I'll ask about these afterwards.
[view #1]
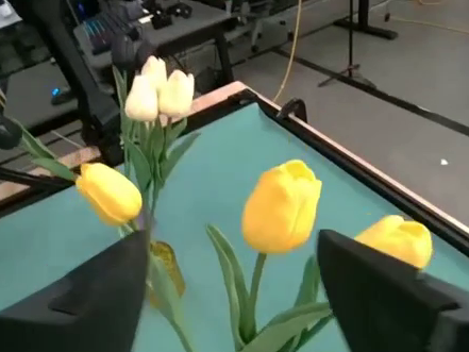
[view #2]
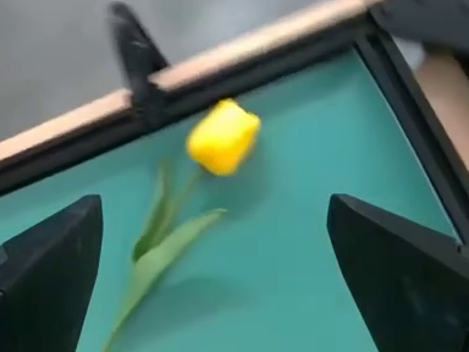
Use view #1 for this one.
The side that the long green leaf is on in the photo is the left.
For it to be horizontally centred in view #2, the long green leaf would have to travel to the right.
